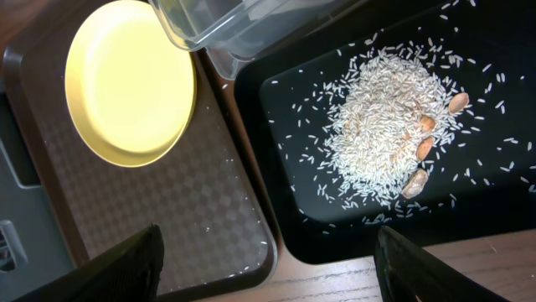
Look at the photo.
**Cutting the print down the middle and keeping only the right piece, would you still have most of the black tray near <494, 210>?**
Yes

**Would the part of the black tray near <494, 210> be in the half of this photo touching the neighbouring image if the neighbour went on the right?**
Yes

**Which side of the image, left or right, is farther from the yellow plate near <131, 72>?**
Right

